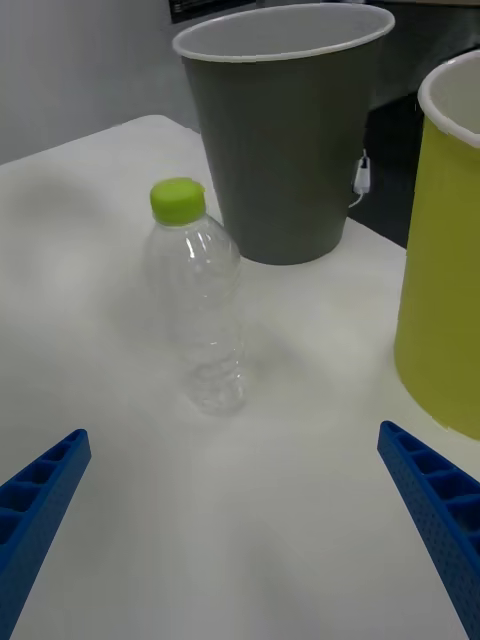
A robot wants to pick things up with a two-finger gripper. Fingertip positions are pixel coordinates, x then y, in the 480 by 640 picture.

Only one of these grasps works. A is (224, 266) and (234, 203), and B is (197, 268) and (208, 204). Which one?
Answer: B

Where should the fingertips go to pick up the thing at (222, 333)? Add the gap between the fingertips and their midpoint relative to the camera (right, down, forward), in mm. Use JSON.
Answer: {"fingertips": [[134, 265], [207, 203]], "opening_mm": 73, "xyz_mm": [-38, -57, 244]}

